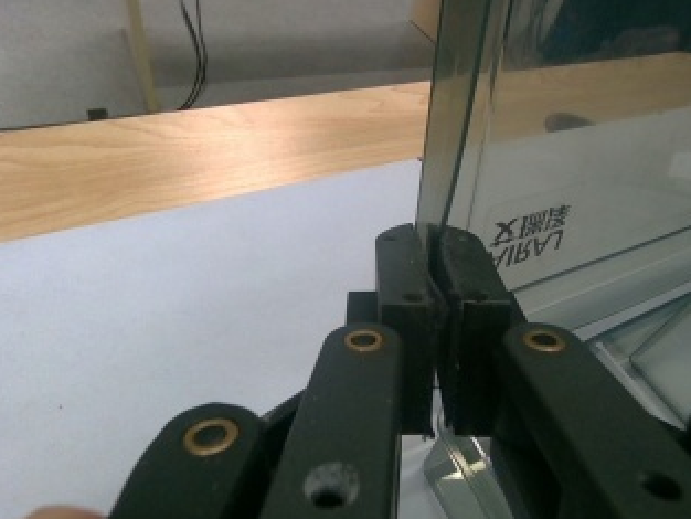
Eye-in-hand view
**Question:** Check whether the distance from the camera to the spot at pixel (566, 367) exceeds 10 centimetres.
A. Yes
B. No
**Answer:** B. No

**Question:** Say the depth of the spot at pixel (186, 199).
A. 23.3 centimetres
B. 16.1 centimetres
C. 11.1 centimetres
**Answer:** A. 23.3 centimetres

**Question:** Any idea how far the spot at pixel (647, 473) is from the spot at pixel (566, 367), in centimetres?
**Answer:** 1.8 centimetres

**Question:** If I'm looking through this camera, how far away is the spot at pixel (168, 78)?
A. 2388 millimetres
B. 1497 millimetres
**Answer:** B. 1497 millimetres

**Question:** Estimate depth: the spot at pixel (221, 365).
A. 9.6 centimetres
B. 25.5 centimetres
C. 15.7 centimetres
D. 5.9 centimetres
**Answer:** C. 15.7 centimetres

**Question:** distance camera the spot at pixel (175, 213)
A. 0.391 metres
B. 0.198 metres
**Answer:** B. 0.198 metres

